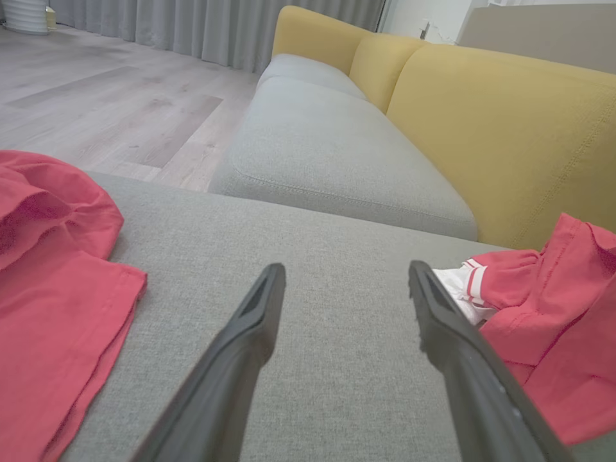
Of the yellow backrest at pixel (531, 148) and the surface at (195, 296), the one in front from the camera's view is the surface at (195, 296).
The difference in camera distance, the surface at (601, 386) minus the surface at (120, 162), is -0.998m.
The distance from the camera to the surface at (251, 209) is 0.396m.
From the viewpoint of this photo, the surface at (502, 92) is 0.725m away.
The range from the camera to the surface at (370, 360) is 0.226m.
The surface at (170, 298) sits 0.242m from the camera.
